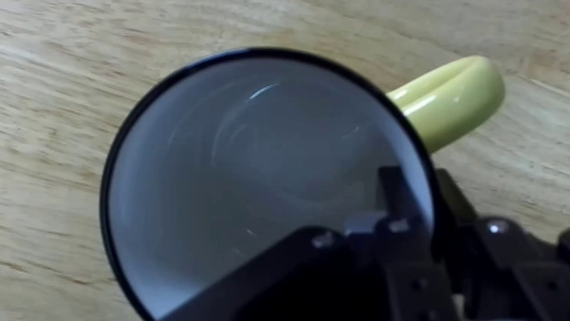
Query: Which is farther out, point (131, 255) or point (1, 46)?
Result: Point (1, 46).
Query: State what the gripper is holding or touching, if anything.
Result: The gripper's dark fingers are at the rim of a mug, with one reaching over its inside, though it's not clear whether they are gripping it.
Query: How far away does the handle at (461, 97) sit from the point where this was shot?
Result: Approx. 17.4 cm.
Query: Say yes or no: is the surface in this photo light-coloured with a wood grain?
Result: Yes, the surface is light-coloured with a visible wood grain.
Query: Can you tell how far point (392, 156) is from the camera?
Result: Approx. 16.2 cm.
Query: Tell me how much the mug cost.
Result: I can't tell what the mug cost from this photo.
